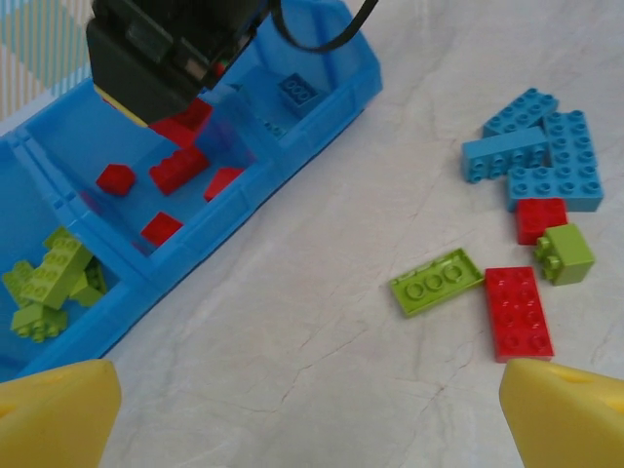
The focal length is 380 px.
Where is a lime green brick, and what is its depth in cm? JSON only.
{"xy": [51, 285], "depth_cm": 33.8}
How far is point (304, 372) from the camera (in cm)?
29.1
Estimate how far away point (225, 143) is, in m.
0.392
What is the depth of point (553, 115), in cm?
33.7
